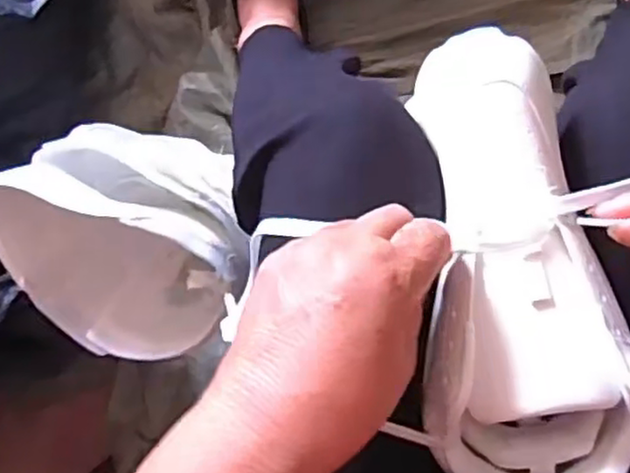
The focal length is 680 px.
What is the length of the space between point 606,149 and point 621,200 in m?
0.046

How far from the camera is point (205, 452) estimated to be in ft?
0.960

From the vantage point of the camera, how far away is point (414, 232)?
31.3 centimetres

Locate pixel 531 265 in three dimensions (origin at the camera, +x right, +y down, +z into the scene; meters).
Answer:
(0.107, 0.012, 0.334)

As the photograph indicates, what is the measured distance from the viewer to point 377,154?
1.251 ft

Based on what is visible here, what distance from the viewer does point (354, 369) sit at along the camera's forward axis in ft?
0.938

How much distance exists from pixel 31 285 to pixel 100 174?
0.353 ft

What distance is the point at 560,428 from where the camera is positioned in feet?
1.240

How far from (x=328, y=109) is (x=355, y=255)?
129 millimetres

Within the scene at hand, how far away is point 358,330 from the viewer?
28.7cm

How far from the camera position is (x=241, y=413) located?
0.964 feet

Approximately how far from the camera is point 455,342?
337 millimetres

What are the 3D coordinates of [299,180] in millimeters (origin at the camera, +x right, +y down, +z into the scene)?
(-8, -34, 387)

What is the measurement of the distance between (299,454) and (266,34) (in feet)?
1.657

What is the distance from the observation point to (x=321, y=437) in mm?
285

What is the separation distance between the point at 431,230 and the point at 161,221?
10.72 inches

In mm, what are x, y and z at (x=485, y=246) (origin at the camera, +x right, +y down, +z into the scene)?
(85, 2, 337)
